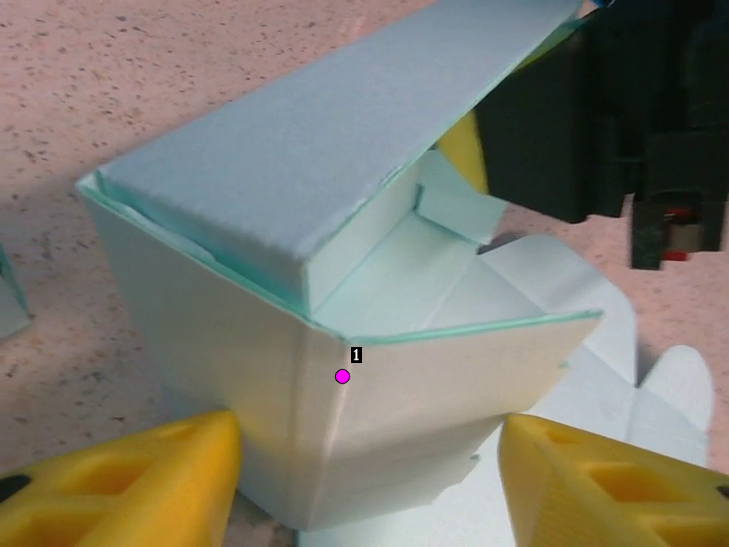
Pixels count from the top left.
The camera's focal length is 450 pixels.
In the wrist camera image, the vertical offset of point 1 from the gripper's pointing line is 2.9 cm up.
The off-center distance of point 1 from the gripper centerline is 0.4 cm left.
